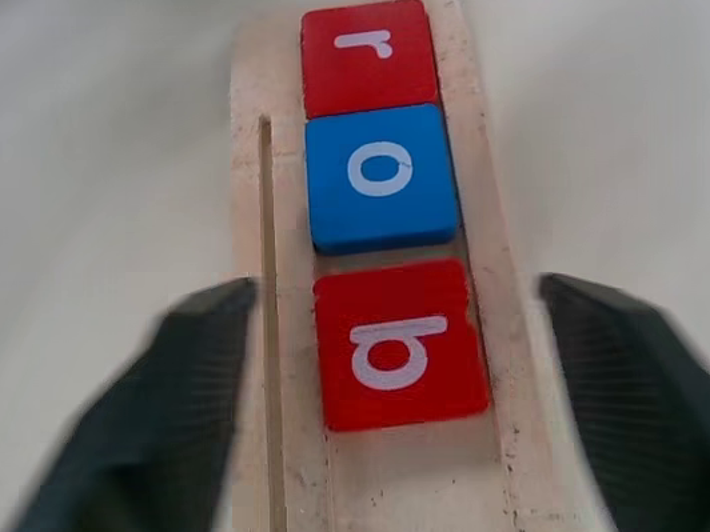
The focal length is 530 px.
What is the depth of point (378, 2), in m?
0.141
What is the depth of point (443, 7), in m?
0.138
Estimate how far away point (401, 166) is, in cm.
11.7
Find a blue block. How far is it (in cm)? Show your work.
Location: (379, 167)
Edge pixels: (308, 188), (451, 171)
Apparent size = √((451 - 308)² + (188 - 171)²) = 144 px
Physical size ≈ 3.2 cm
Depth = focal length × physical size / apparent size = 530 × 3.2 / 144 = 11.8 cm
